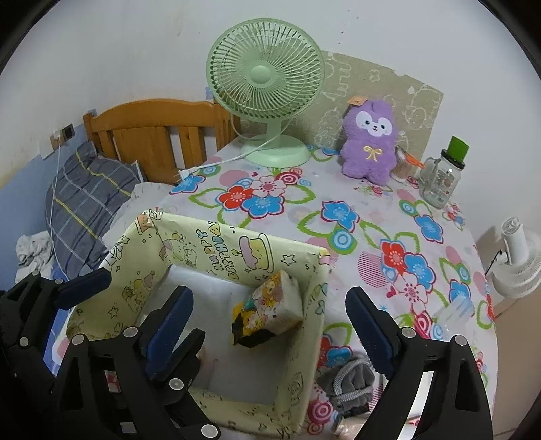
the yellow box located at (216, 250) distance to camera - 20 cm
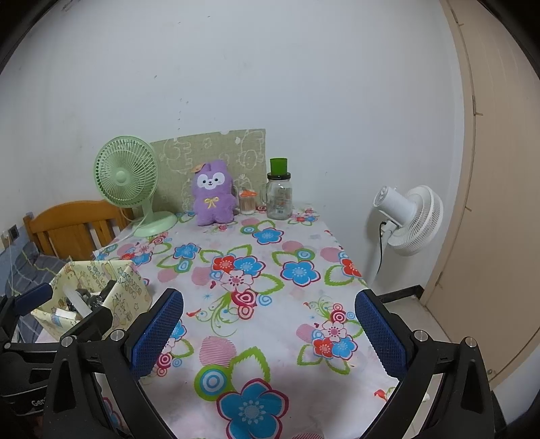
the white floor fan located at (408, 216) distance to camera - 63 cm
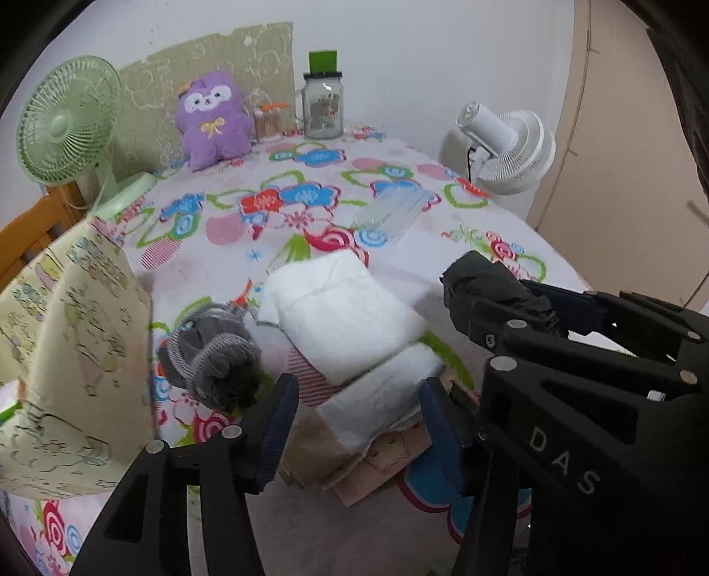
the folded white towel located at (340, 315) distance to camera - 16 cm
